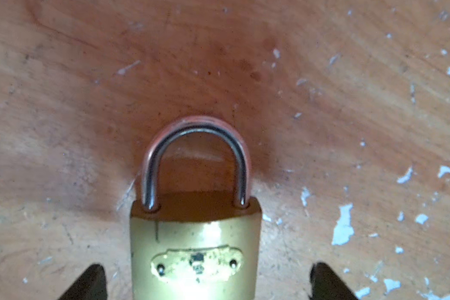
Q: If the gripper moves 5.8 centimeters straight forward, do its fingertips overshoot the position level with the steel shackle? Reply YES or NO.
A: YES.
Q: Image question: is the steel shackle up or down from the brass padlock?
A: Up.
